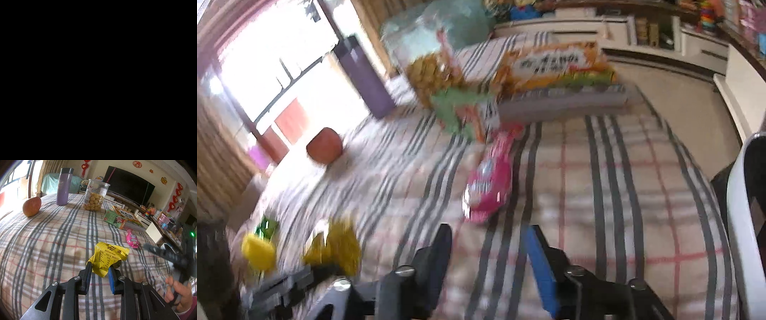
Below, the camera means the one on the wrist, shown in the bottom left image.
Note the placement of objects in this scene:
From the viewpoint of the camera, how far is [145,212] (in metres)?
1.447

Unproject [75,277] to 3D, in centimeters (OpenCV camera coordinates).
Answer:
(-2.8, 3.9, 7.9)

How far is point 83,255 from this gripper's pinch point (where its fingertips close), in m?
0.045

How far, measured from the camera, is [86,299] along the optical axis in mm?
103

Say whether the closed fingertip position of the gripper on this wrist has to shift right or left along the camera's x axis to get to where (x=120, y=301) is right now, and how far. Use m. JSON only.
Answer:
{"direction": "right", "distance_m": 0.040}

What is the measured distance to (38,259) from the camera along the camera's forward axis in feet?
0.382

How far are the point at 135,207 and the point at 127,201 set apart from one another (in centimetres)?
22.2

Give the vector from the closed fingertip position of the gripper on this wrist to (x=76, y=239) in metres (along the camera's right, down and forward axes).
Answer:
(-0.057, -0.048, 0.051)

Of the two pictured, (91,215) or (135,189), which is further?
(135,189)

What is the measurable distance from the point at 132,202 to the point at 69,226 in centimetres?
187.8

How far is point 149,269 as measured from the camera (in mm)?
188

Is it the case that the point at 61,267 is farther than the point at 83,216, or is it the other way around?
the point at 83,216

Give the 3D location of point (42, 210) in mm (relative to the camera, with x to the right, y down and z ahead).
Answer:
(-252, -148, 236)

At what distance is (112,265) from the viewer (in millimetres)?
104

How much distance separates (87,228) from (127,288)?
0.651 ft

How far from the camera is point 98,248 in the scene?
11.3 centimetres

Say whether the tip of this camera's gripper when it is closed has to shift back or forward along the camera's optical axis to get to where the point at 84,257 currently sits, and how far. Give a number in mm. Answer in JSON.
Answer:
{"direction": "forward", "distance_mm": 25}

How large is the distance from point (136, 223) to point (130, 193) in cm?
162.6

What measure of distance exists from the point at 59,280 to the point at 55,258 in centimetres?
4.5

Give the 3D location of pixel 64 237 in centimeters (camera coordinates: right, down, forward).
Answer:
(-8.7, -1.7, 17.2)

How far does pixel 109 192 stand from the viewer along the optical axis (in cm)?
154.0

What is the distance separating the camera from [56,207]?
0.278 meters

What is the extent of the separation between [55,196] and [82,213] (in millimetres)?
324

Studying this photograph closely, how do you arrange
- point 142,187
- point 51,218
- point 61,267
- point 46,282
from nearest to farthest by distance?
point 46,282, point 61,267, point 51,218, point 142,187

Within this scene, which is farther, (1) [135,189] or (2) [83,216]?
(1) [135,189]

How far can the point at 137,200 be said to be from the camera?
4.723 ft

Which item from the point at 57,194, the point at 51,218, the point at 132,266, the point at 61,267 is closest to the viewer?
the point at 61,267
